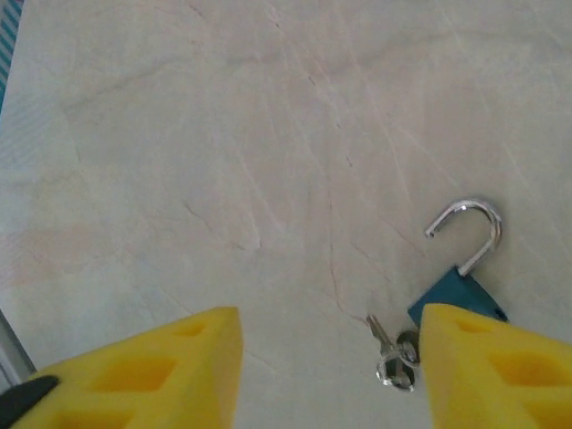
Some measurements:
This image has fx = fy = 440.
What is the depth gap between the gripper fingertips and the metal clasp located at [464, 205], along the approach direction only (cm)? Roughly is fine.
6

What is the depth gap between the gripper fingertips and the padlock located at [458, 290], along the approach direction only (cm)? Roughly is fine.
5

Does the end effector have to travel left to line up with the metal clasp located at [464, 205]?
no

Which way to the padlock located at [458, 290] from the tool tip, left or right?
right

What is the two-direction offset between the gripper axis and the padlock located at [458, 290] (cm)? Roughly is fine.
right 4 / down 3

